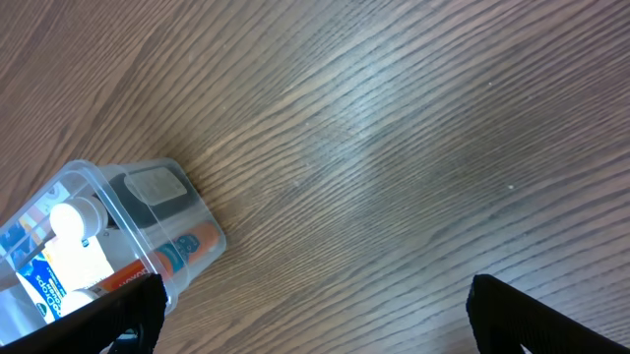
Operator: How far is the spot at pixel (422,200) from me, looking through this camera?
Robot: About 25.6 centimeters.
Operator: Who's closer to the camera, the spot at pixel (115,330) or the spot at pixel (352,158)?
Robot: The spot at pixel (115,330).
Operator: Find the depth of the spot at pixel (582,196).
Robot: About 22.2 centimeters.
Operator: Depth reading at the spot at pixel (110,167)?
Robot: About 24.7 centimeters.
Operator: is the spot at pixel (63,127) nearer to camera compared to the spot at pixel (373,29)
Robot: No.
